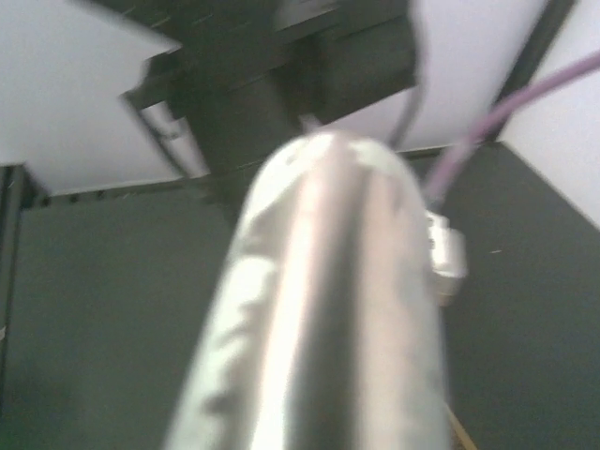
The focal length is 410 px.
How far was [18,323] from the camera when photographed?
355 millimetres

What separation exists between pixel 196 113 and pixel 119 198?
0.33m

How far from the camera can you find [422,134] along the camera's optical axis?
69.7 cm

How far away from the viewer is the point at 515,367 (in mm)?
390

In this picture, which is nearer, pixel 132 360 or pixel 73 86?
pixel 132 360

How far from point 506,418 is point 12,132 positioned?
0.59 metres

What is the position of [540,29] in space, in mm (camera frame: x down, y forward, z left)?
(-294, 598, -362)

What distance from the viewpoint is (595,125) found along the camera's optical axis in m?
0.56

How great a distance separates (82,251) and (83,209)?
0.06 metres

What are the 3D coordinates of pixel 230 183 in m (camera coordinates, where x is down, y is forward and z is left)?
(-0.021, 0.207, 0.035)

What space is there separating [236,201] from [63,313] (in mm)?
256

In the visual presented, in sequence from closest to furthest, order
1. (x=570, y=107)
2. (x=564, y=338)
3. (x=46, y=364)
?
(x=46, y=364) → (x=564, y=338) → (x=570, y=107)

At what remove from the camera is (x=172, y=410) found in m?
0.32

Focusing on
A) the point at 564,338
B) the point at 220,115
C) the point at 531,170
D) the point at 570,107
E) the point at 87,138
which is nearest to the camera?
the point at 220,115

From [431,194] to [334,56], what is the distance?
9.7cm

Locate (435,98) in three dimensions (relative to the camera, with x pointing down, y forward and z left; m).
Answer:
(-0.203, 0.648, -0.218)

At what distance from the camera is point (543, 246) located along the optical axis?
52.0 cm

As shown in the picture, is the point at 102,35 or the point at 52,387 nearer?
the point at 52,387

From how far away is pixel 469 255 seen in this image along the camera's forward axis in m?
0.49

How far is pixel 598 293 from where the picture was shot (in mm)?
473

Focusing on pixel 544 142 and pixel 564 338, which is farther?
pixel 544 142

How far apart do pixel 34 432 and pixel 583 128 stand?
73.2cm

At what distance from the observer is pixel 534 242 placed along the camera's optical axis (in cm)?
52.1
